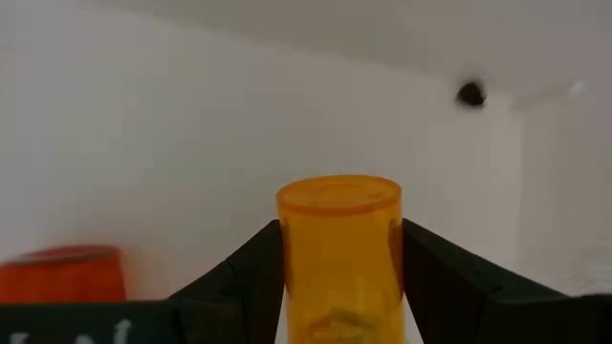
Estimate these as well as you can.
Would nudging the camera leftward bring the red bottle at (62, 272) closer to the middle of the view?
yes
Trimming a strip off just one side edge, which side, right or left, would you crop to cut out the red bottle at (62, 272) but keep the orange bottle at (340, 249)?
left
